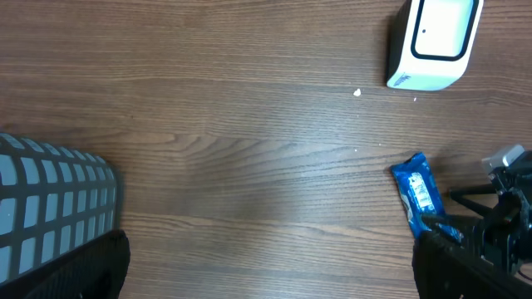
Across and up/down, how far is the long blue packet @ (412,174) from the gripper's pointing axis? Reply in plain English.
The in-plane displacement from the gripper axis to the long blue packet @ (412,174) amounts to 0.209 metres to the right and 0.127 metres down.
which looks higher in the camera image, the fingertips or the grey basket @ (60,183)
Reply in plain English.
In the camera image, the grey basket @ (60,183) appears higher than the fingertips.
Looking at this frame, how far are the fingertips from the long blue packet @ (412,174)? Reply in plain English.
Distance from the claw tips to the long blue packet @ (412,174) is estimated at 0.358 metres.
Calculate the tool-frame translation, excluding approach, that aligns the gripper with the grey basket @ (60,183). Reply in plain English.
The alignment correction needed for the grey basket @ (60,183) in the tool frame is 0.198 metres to the left and 0.068 metres down.
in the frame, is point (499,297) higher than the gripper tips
No.
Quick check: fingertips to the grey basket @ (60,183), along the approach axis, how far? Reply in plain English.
The approach-axis offset between the TCP and the grey basket @ (60,183) is 0.145 metres.
